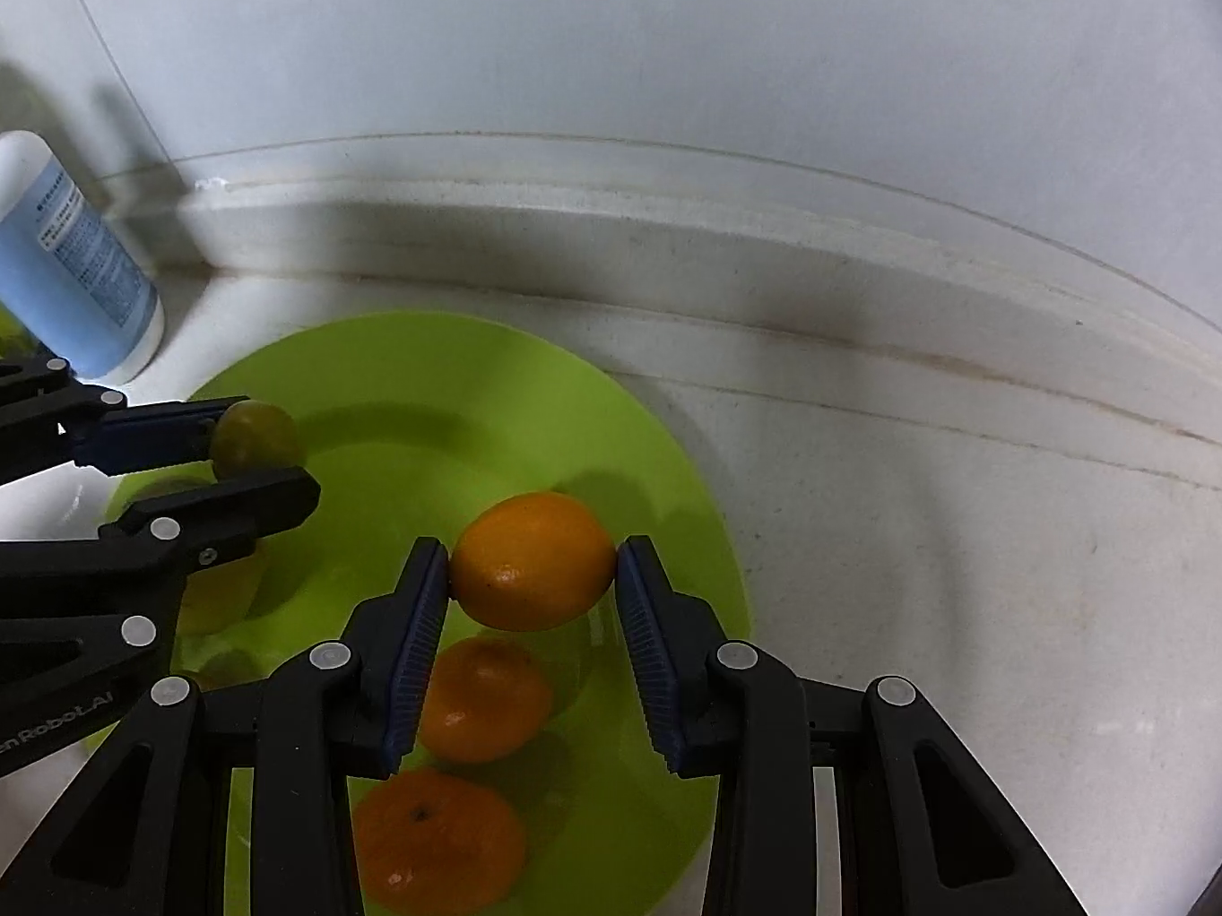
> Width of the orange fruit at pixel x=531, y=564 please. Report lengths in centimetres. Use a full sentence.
The orange fruit at pixel x=531, y=564 is roughly 3.5 cm across.
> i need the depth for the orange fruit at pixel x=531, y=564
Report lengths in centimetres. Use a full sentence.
Measured from the camera, the orange fruit at pixel x=531, y=564 is 11.2 cm away.
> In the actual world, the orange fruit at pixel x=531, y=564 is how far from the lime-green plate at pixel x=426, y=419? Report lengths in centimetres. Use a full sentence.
The orange fruit at pixel x=531, y=564 and the lime-green plate at pixel x=426, y=419 are 7.8 cm apart.
